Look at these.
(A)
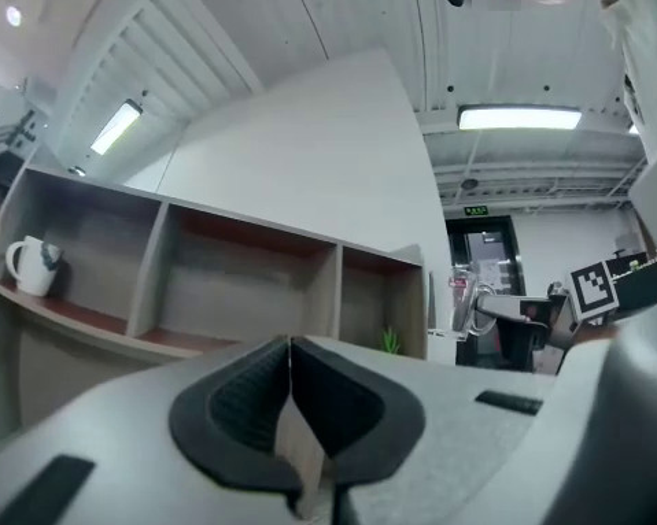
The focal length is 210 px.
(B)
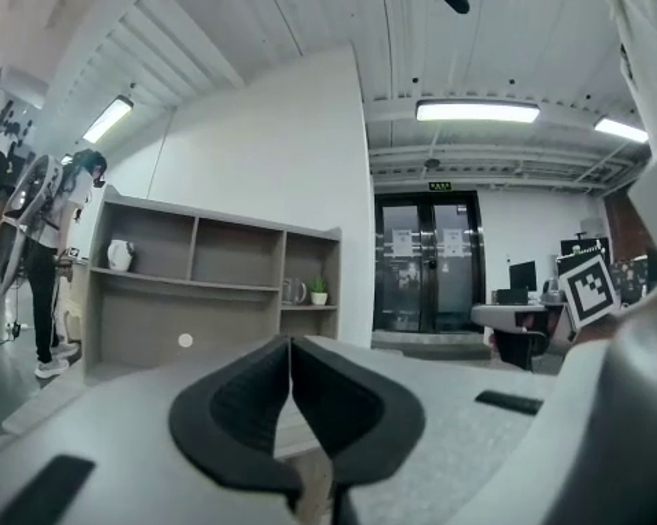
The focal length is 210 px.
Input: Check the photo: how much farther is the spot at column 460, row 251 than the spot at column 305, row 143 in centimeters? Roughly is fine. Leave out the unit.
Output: 225
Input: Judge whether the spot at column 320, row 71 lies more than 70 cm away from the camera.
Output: yes
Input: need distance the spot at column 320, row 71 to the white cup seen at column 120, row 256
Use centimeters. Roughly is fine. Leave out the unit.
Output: 168
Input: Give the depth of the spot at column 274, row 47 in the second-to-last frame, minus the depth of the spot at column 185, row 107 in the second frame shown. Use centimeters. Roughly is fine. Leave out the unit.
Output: -48
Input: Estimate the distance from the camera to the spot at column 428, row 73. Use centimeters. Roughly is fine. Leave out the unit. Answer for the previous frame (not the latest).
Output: 122
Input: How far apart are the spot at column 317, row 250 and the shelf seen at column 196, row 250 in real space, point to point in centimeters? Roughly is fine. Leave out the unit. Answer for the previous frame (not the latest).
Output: 25
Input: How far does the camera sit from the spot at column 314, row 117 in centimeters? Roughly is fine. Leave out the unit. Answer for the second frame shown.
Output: 112
